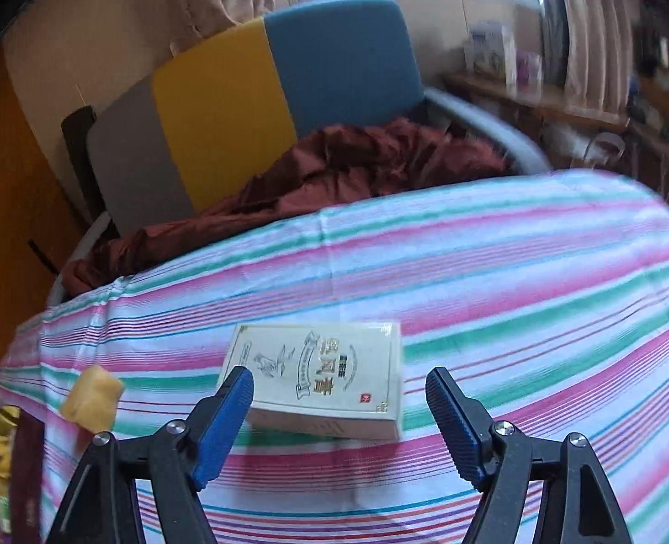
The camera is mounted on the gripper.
Which is farther away in this picture, pixel (309, 138) or pixel (122, 438)?
Answer:
Pixel (309, 138).
Camera-to-pixel (229, 204) range, in centimetres?
Answer:
45.8 centimeters.
Depth-wise, pixel (444, 210) or pixel (391, 447): which comes first?
Answer:
Pixel (391, 447).
How far does pixel (225, 219) lie from the point of view of this shot, in centimetres?
Answer:
33.9 centimeters.
How far away does pixel (527, 340) sit from the point where this was shot, in centimetres?
Answer:
15.5 centimeters.
I'm wondering how far pixel (225, 219) is from pixel (391, 447). Report lengths in centimetres.
Answer:
31.6 centimeters.
What's the as-the-crow-flies distance from pixel (444, 210) to pixel (229, 204), in centimetres?
Answer:
35.5 centimeters.
